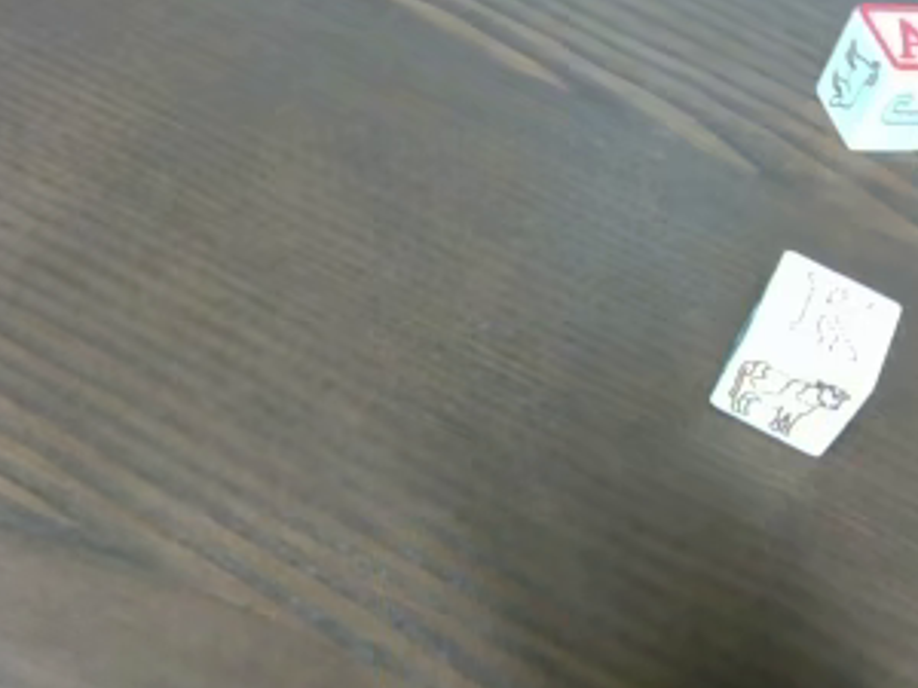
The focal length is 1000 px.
For a 1.9 cm opening, is the plain cube narrow enough? Answer yes or no.
No.
